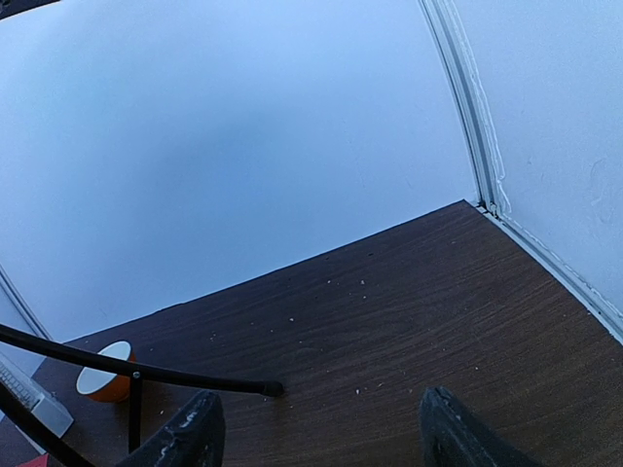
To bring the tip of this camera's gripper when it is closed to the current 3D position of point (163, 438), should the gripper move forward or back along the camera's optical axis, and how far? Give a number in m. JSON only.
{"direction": "back", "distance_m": 0.030}

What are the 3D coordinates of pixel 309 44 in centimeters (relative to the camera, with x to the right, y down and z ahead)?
(-1.1, -29.3, 46.1)

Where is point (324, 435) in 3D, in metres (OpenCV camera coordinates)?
(0.008, 0.188, 0.264)

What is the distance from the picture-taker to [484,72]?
1.329 ft

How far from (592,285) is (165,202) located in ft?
2.21

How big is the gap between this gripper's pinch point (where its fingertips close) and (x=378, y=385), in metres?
0.23

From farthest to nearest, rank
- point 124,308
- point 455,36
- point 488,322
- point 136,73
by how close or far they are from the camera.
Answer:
point 124,308 > point 136,73 > point 455,36 > point 488,322

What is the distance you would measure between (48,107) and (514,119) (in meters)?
0.83

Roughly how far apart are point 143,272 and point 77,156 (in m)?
0.28

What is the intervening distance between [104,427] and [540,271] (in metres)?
0.63

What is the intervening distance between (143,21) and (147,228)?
38.4 cm

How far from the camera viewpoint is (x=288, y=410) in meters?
0.31

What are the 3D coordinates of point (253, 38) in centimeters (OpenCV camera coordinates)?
(-9.9, -30.6, 45.6)

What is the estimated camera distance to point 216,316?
0.54m

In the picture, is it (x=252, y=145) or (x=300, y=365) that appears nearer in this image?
(x=300, y=365)

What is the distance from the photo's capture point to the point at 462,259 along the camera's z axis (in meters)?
0.41

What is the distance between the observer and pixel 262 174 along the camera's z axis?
542 millimetres

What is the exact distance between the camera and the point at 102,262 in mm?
612

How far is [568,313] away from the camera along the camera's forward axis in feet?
0.84

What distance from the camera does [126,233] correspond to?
23.08 inches

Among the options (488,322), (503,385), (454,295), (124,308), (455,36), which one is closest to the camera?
(503,385)

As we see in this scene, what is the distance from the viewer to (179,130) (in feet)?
1.68

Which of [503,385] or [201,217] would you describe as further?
[201,217]

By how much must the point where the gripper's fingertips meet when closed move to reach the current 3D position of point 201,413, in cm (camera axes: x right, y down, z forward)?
(-3.3, -0.5, -1.5)

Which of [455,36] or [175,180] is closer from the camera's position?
[455,36]

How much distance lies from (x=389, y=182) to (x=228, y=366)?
38.5 centimetres

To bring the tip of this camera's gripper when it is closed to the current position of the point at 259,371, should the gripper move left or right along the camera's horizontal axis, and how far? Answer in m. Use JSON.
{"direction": "left", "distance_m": 0.071}
